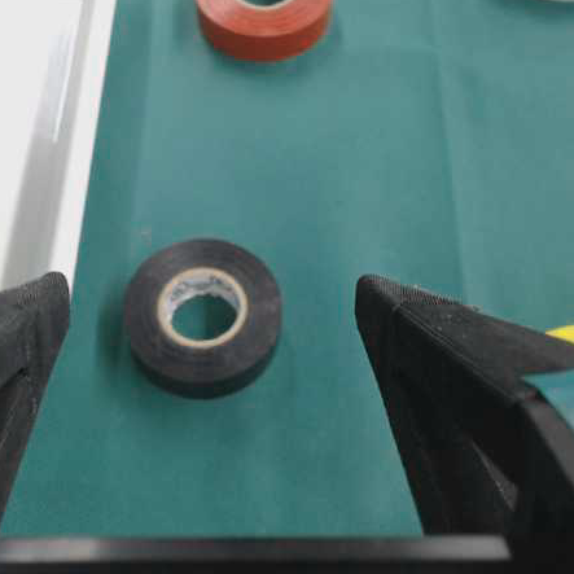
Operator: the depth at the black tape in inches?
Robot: 12.8 in
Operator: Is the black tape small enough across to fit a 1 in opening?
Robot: Nope
